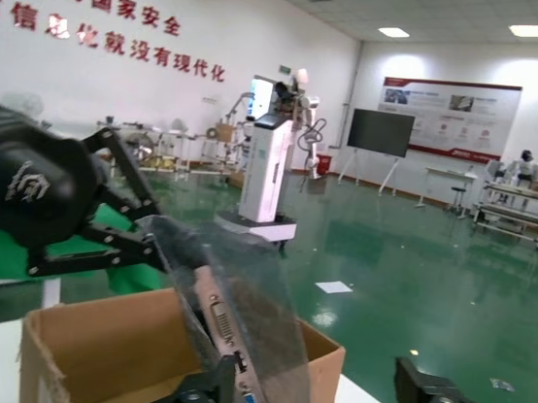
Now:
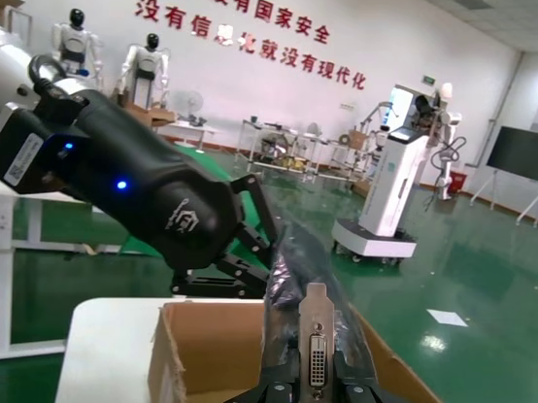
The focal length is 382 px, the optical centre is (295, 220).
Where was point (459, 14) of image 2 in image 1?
[304, 6]
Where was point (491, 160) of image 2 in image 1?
[350, 140]
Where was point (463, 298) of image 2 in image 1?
[345, 267]
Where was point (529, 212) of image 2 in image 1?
[387, 183]
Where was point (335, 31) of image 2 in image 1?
[186, 23]
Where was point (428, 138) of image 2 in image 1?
[292, 122]
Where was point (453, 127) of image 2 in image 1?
[313, 110]
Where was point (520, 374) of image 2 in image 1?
[400, 322]
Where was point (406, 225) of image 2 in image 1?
[284, 209]
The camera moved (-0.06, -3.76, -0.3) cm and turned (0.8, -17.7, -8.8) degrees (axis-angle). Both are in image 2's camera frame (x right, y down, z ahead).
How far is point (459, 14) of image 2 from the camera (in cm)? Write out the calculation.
In image 1: (304, 6)
Lens distortion: small
With the camera's turn undone = (304, 6) rotated by (-0.8, 17.7, 8.8) degrees = (461, 12)
Parallax in x = 461 - 459 = 2 px, too small to triangulate
Depth: about 685.4 cm
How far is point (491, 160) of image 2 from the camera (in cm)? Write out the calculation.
In image 1: (350, 140)
Lens distortion: small
With the camera's turn undone = (350, 140) rotated by (-0.8, 17.7, 8.8) degrees = (493, 157)
Parallax in y = 157 - 160 = -3 px, too small to triangulate
Depth: about 745.5 cm
